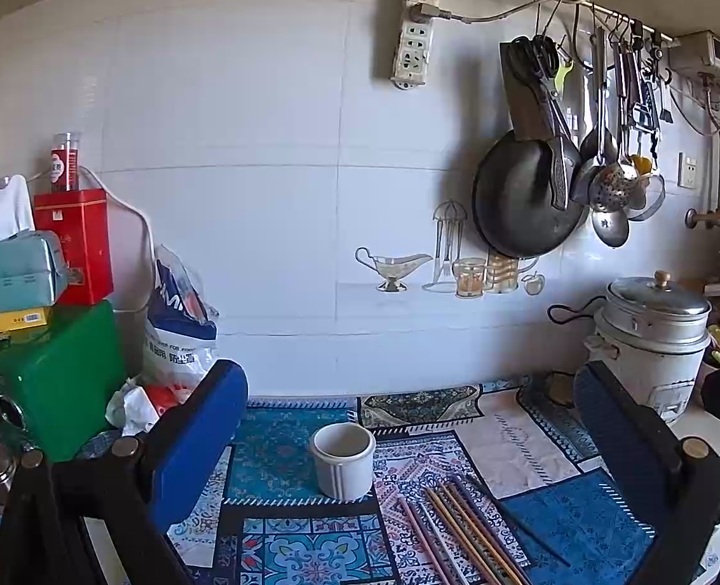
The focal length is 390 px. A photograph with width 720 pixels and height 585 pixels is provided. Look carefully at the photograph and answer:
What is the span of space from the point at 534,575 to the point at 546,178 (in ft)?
1.981

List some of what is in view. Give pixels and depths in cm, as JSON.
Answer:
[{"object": "white ceramic cup", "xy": [343, 458], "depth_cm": 50.2}, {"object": "patterned mat", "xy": [575, 530], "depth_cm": 42.3}, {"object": "chopsticks", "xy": [467, 543], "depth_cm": 43.8}]

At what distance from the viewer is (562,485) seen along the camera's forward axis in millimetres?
520

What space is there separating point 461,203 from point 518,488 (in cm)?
49.6

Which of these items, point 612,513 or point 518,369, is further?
point 518,369

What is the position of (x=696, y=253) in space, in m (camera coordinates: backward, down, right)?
(-0.750, -0.080, 0.888)

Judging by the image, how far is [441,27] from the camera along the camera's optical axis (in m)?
0.551

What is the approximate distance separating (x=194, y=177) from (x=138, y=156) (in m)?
0.119

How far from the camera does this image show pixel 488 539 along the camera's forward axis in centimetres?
43.9

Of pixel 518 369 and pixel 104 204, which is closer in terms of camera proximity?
pixel 104 204

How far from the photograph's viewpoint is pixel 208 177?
60.3 centimetres

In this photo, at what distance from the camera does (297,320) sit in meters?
0.694

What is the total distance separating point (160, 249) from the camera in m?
0.606

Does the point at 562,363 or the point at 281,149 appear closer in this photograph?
the point at 281,149

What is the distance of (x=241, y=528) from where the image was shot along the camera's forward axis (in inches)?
18.32

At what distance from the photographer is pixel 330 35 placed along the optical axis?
0.545m

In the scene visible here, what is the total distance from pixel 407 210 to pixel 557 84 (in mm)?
341

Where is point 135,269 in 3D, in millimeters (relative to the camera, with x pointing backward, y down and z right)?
(-632, -32, -415)
